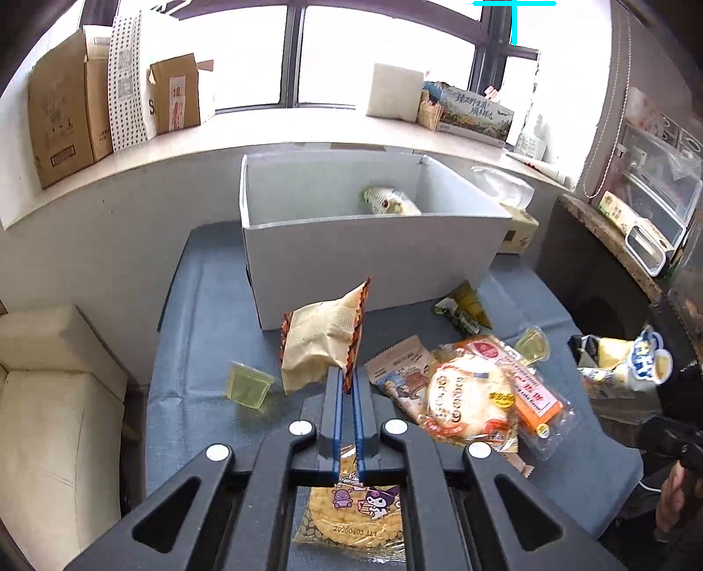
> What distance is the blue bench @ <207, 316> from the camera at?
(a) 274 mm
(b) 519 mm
a
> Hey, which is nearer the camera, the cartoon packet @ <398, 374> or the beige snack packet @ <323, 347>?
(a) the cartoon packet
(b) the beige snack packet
b
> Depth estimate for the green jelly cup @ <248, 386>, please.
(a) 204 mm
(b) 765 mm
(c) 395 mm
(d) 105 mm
a
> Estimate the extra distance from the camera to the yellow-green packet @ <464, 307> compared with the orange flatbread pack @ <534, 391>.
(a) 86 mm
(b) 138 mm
a
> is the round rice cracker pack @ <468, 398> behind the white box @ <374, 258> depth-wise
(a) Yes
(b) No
b
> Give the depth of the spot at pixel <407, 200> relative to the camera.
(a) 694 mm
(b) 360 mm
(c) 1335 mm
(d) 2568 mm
b
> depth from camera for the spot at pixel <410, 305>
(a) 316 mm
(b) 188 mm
a
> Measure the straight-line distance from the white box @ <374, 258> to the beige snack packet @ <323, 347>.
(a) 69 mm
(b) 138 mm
b
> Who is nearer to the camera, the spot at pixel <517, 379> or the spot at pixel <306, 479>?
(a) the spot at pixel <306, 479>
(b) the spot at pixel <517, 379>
a
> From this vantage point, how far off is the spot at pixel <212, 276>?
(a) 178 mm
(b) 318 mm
b
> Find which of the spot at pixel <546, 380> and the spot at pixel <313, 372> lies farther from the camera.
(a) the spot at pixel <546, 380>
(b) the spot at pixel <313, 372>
a
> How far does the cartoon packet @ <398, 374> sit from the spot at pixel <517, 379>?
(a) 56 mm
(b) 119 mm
b
